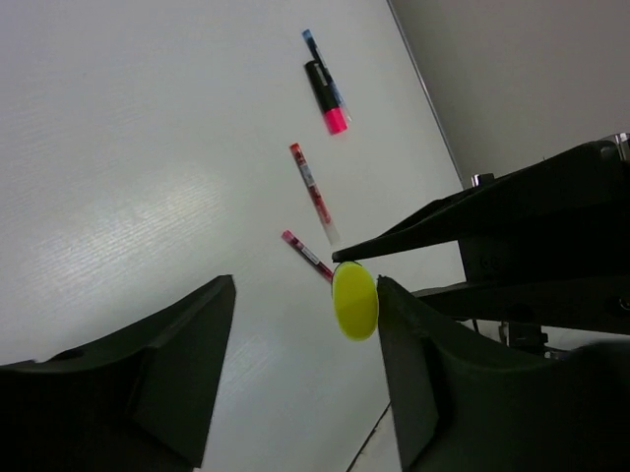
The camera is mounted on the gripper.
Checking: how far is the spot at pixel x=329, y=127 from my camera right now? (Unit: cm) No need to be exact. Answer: 55
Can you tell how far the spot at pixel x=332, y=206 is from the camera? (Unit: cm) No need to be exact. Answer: 53
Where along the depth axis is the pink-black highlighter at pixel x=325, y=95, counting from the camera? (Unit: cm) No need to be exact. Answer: 54
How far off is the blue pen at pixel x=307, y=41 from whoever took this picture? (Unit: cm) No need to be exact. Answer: 55
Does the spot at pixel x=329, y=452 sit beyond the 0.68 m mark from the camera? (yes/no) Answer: No
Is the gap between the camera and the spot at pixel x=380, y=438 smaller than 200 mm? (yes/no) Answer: No
